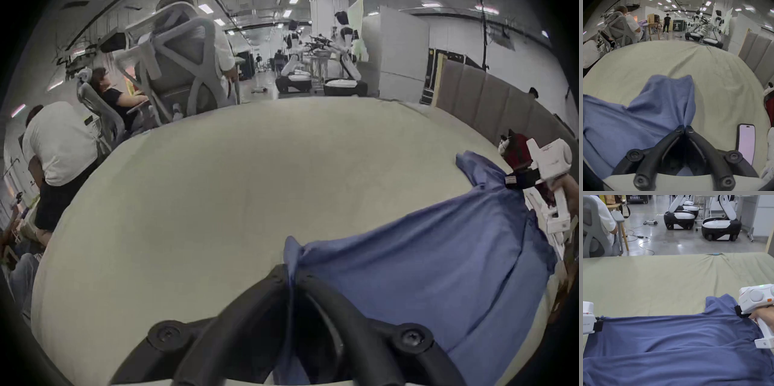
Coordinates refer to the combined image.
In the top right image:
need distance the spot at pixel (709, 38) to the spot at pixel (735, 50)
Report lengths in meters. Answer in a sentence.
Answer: distance from the spot at pixel (709, 38) to the spot at pixel (735, 50) is roughly 1.059 m
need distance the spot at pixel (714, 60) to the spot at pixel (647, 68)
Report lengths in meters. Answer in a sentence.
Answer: distance from the spot at pixel (714, 60) to the spot at pixel (647, 68) is roughly 0.347 m
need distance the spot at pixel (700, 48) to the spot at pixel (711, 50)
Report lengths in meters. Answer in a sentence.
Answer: distance from the spot at pixel (700, 48) to the spot at pixel (711, 50) is roughly 0.105 m
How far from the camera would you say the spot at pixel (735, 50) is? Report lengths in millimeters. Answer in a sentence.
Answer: The camera is separated from the spot at pixel (735, 50) by 1618 mm.
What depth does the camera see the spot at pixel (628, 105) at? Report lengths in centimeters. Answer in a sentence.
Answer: Measured from the camera, the spot at pixel (628, 105) is 16.5 cm away.
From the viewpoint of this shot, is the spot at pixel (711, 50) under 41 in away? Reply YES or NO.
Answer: YES
